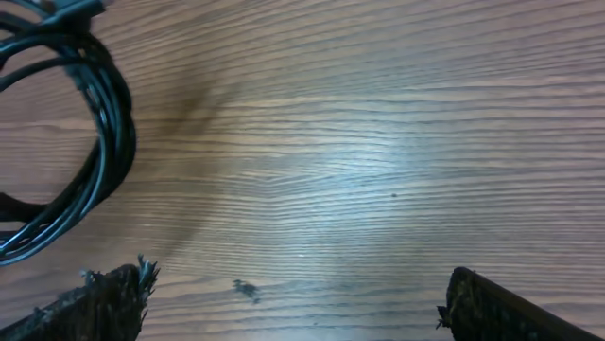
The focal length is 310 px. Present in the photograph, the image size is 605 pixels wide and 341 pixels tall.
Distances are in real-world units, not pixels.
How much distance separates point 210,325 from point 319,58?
0.264 m

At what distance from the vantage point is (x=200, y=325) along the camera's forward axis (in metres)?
0.277

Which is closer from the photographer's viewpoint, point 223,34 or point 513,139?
point 513,139

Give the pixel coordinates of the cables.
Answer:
[99, 142]

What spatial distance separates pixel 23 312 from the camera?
0.323 meters

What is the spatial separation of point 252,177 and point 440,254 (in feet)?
0.562

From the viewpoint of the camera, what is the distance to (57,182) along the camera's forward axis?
1.099 feet

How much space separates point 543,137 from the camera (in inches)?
9.25

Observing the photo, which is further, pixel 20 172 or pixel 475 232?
pixel 20 172

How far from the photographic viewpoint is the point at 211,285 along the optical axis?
0.280m

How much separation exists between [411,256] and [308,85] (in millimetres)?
172

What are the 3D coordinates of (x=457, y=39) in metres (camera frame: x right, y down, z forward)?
(0.134, -0.110, 0.259)

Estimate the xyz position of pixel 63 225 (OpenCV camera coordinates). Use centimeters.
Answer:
(-14.0, 3.4, 18.0)

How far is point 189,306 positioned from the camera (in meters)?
0.282

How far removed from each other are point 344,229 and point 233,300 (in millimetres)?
119

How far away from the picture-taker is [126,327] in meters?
0.083

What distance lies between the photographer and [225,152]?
11.57 inches

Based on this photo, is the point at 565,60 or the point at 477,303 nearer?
the point at 477,303
